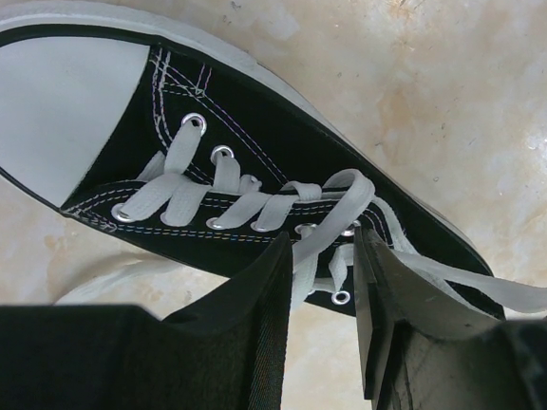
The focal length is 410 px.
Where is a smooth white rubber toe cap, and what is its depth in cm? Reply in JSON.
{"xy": [50, 86], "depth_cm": 13.4}
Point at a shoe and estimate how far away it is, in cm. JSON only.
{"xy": [121, 113], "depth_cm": 14.2}
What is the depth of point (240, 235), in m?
0.163
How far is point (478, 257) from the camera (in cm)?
20.6
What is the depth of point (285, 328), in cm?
12.2
